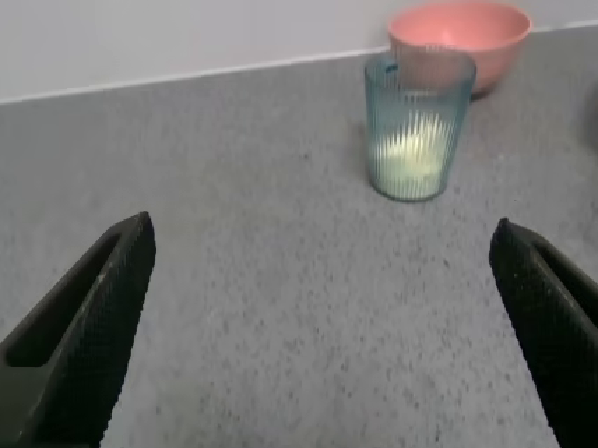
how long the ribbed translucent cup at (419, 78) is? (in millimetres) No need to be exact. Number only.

128

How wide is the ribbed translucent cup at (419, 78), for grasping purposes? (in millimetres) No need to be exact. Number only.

71

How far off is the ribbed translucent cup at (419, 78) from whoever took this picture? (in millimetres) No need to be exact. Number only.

390

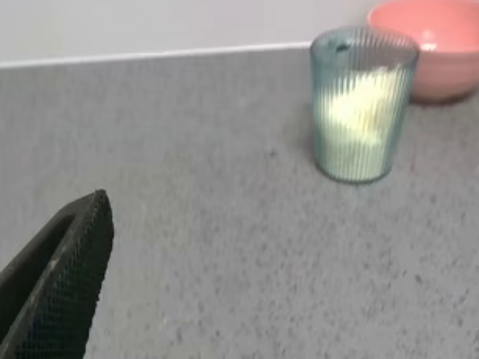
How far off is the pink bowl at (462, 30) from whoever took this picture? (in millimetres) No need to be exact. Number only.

550

